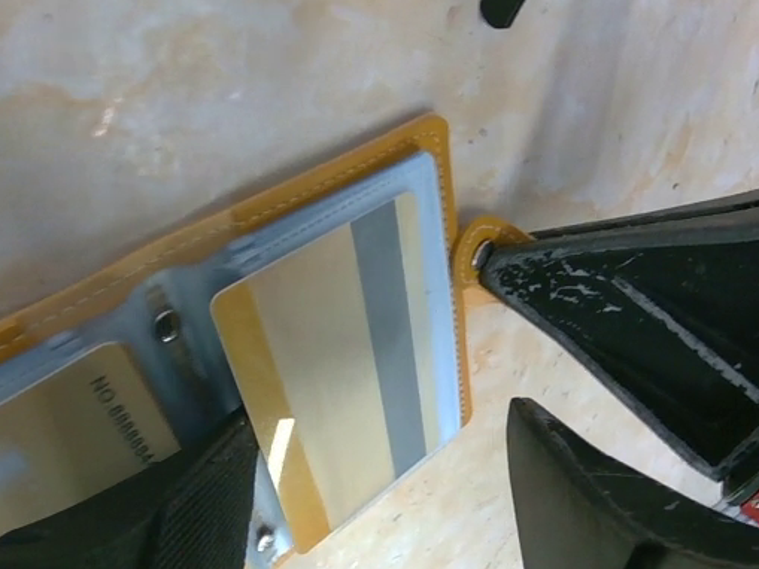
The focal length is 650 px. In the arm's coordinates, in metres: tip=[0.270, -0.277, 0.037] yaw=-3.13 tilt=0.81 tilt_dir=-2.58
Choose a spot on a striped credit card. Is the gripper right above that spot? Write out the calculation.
Striped credit card: at (334, 322)
Going straight down, the gripper lands at: (337, 382)
Error right in the picture ≈ 0.000 m
Error up in the picture ≈ 0.016 m
Picture right, in the arm's axes = (cos(yaw), sin(yaw)) = (cos(-3.13), sin(-3.13)) = (-1.000, -0.012)
Picture up, in the arm's axes = (-sin(yaw), cos(yaw)) = (0.012, -1.000)
Move = error right * picture right + error up * picture up = 0.000 * (-1.000, -0.012) + 0.016 * (0.012, -1.000) = (0.000, -0.016) m
Goal = tip + move = (0.270, -0.277) + (0.000, -0.016) = (0.270, -0.293) m
Length of the move = sqrt(0.000^2 + (-0.016)^2) = 0.016 m
Lined up (within 0.02 m)? 0.016 < 0.02, so yes
